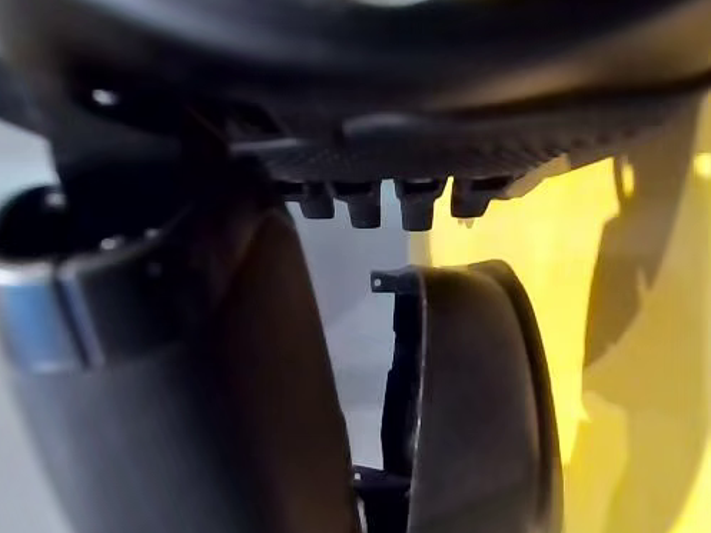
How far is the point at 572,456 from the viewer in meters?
0.148

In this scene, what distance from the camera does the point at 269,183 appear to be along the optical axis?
68mm

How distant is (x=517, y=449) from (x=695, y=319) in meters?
0.069

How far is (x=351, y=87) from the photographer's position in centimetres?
5.4

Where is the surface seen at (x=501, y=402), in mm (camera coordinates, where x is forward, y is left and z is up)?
(143, -48, -45)

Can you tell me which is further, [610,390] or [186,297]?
[610,390]

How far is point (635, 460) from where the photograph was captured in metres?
0.114

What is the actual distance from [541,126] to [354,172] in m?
0.030

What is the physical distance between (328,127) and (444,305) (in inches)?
3.90

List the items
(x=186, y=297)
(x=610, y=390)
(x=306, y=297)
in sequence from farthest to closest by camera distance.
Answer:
(x=610, y=390)
(x=306, y=297)
(x=186, y=297)

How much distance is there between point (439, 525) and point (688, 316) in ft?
0.285

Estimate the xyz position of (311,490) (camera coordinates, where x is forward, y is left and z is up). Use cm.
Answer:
(6.9, 0.7, -3.6)

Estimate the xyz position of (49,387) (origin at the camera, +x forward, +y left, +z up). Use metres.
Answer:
(0.049, 0.035, -0.014)

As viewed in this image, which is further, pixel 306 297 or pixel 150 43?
pixel 306 297

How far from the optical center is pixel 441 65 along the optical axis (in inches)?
2.07

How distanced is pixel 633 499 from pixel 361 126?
0.403ft

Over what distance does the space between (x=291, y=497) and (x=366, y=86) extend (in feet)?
0.194

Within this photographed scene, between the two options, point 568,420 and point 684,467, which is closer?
point 684,467

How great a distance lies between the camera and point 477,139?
63 millimetres

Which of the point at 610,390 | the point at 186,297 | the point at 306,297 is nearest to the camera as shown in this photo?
the point at 186,297

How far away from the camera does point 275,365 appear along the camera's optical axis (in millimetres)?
62

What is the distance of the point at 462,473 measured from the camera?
133mm

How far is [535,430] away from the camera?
0.147 meters
